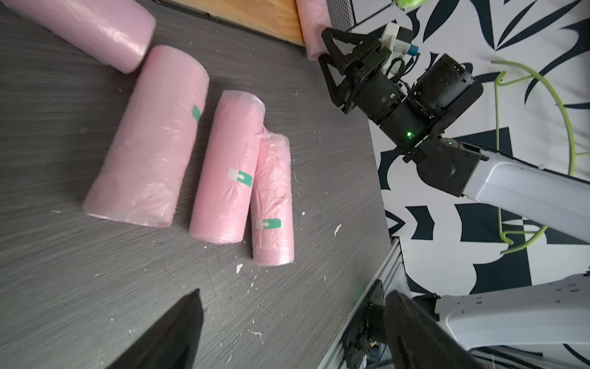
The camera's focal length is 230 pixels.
Q1. What distance separates the spot at 53,315 from the camera? Tell me briefly.
A1. The depth is 0.147 metres.

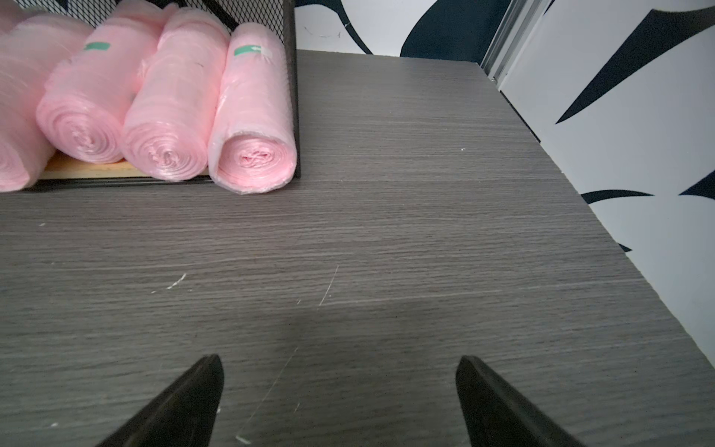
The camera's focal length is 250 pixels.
Q2. What distance separates the spot at 79,431 from the camera? Tell me briefly.
A2. The depth is 0.108 metres.

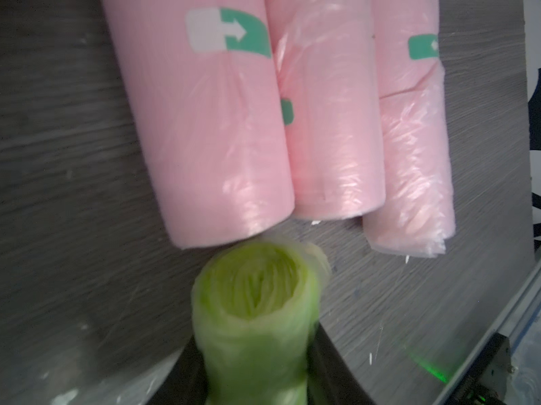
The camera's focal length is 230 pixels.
Q3. What distance separates the spot at 239,210 from the camera? Tell me briefly.
A3. The depth is 0.070 metres.

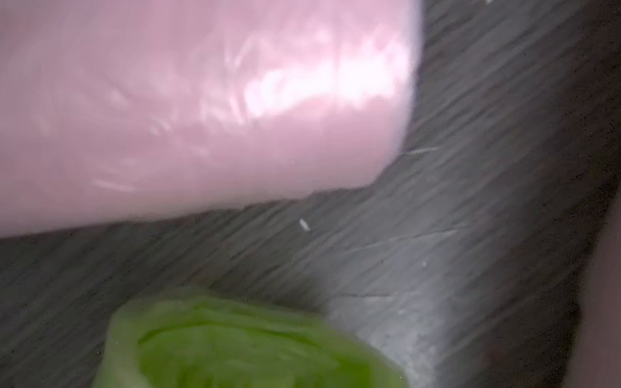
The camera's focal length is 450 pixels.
Q4. What distance separates the spot at 94,286 from the camera? Tell me briefly.
A4. The depth is 0.085 metres.

